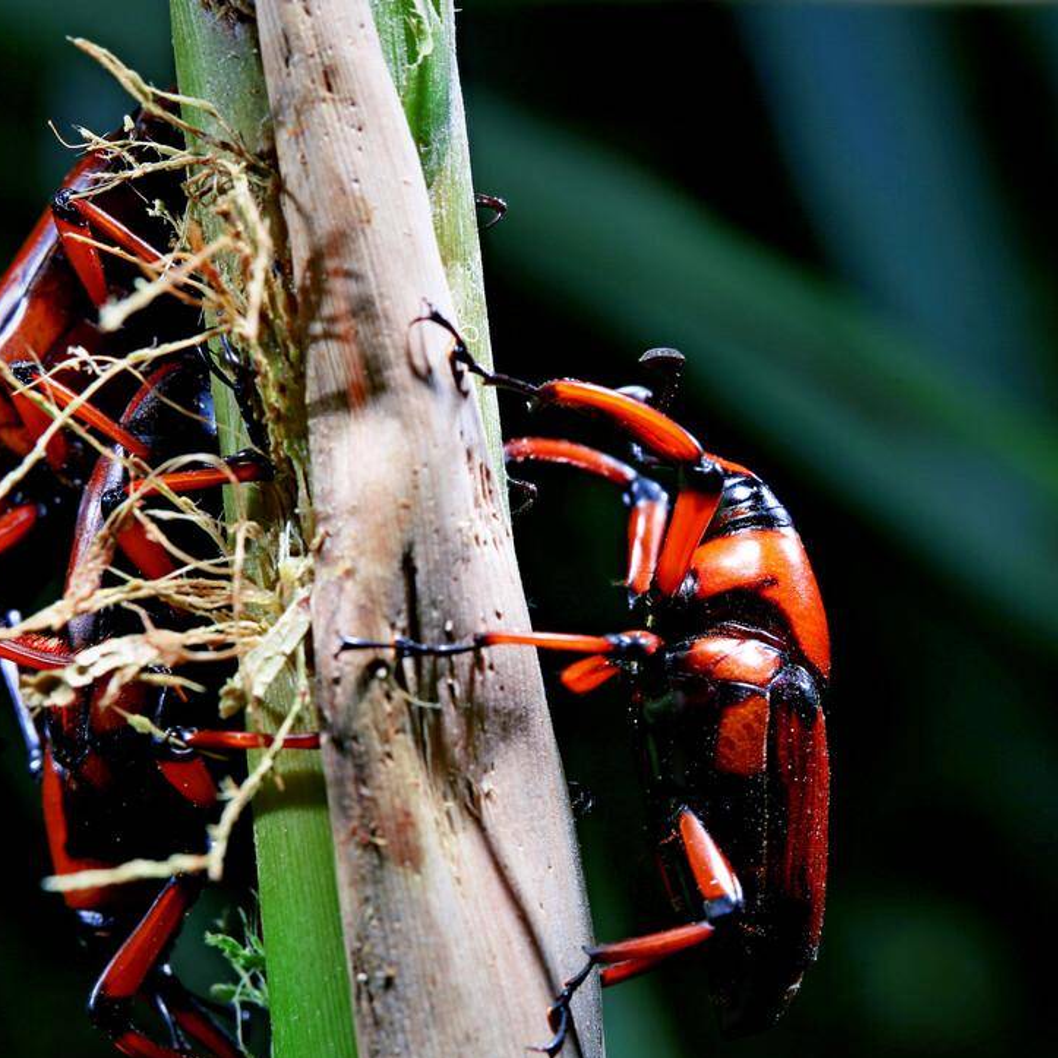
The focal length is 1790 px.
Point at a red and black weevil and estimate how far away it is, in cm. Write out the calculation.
Position in the image: (703, 695)
Edge pixels: (646, 359), (771, 1022)
Size in pixels = √((771 − 646)² + (1022 − 359)²) = 675 px
True size ≈ 3.0 cm
Depth = focal length × true size ÷ size in pixels = 1790 × 3.0 ÷ 675 = 8.0 cm
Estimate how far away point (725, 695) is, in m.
0.08
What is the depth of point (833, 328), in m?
0.10
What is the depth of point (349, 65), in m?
0.05
